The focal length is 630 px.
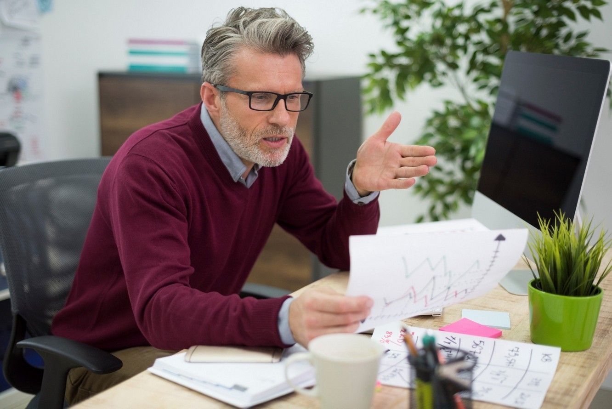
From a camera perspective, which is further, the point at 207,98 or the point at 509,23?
the point at 509,23

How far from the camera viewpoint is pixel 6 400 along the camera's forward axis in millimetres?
1832

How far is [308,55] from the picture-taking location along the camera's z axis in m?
1.45

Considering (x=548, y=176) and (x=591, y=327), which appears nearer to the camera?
(x=591, y=327)

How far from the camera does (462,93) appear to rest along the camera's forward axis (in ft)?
7.82

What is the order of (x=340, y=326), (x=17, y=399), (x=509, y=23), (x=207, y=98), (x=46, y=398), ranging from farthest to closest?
(x=509, y=23) > (x=17, y=399) > (x=207, y=98) > (x=46, y=398) > (x=340, y=326)

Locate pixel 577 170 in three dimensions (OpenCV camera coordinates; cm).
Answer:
(50, -6, 115)

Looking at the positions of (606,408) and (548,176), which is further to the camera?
(606,408)

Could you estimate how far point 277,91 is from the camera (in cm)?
129

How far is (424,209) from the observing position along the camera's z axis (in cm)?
289

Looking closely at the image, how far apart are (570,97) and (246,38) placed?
66cm

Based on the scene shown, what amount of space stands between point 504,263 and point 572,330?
7.7 inches

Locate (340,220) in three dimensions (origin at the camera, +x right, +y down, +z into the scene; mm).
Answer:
(81, 38, 1468)

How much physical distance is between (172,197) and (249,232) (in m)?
0.34

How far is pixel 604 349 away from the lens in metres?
1.01

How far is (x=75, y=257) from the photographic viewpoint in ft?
4.88

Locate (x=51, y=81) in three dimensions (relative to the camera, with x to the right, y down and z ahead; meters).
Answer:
(-1.35, -0.65, 3.32)

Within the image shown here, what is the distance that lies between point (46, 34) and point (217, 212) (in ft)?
7.85

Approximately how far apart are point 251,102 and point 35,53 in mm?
2329

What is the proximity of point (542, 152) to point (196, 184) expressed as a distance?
72cm

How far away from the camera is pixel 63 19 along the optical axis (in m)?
3.36

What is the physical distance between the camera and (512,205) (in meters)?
1.35

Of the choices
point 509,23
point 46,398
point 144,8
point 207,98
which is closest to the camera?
point 46,398
